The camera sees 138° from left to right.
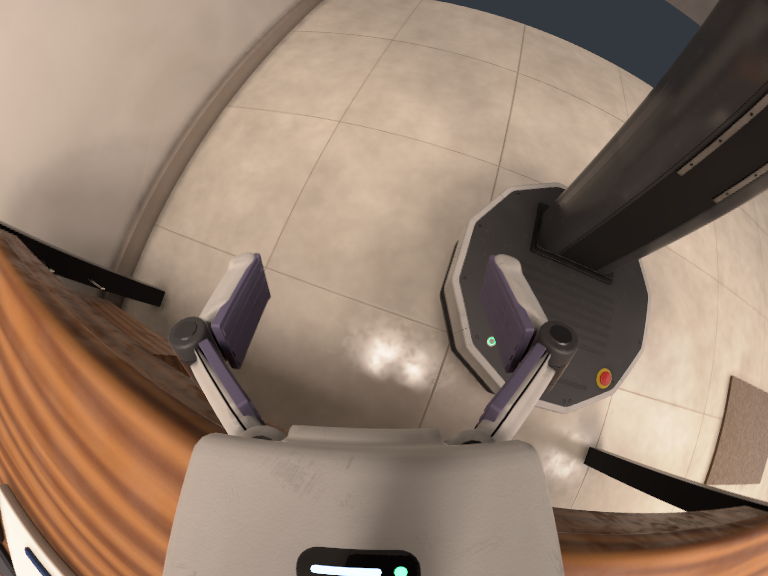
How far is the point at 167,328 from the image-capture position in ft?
3.00

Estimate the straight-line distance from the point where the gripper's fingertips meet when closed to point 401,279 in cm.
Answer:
79.0

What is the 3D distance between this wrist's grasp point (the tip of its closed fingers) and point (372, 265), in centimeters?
80.3

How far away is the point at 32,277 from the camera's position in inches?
7.84

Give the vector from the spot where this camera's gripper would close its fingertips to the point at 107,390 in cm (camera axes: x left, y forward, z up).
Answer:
(17.4, 0.7, -7.2)

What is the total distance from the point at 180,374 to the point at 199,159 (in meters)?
1.13

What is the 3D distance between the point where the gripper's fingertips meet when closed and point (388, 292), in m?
0.78

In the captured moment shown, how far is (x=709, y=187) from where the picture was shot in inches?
10.06

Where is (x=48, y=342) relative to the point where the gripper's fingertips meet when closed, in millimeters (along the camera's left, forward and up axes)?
(265, 14, -49)

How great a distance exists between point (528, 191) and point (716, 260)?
1.22 metres

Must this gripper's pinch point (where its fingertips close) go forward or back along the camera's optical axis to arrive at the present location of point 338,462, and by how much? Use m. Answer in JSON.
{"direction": "back", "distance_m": 0.086}

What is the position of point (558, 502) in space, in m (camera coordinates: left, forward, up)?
(-0.558, 0.748, -0.686)

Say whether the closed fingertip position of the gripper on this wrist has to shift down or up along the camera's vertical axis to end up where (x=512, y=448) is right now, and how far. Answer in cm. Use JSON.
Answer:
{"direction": "down", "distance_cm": 3.6}

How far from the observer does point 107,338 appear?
0.24m

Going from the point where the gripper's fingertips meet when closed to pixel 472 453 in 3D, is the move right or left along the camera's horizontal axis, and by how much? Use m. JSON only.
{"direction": "right", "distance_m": 0.021}

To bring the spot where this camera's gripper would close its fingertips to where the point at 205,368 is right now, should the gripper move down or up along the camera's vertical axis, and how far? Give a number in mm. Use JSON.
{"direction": "down", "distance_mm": 29}

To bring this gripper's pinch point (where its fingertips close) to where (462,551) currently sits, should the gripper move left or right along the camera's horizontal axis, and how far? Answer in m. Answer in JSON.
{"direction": "right", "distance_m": 0.017}

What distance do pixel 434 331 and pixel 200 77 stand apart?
1.31 m

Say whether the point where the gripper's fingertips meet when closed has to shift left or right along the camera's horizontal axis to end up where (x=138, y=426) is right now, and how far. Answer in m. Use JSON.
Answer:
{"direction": "left", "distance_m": 0.142}

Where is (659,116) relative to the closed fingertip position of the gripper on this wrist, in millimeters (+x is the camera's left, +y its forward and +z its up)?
(-343, 110, 205)
